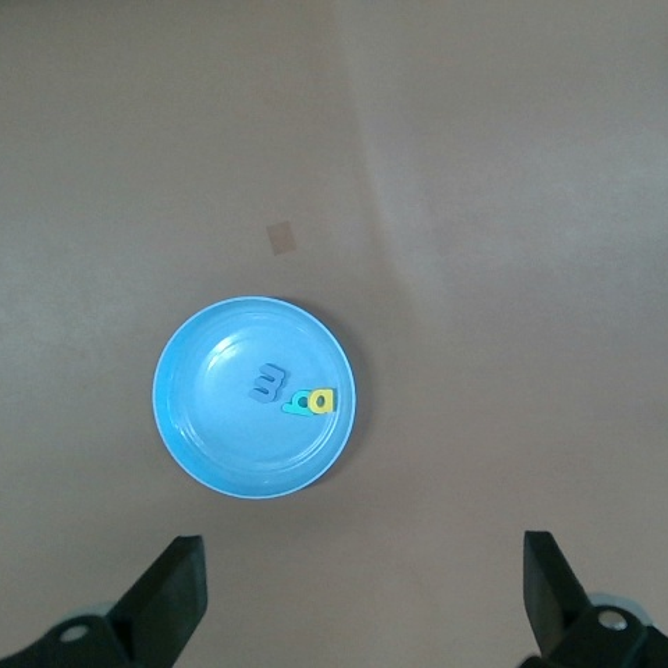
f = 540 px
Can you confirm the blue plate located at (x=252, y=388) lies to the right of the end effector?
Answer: no
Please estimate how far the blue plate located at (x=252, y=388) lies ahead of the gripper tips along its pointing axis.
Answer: 375mm
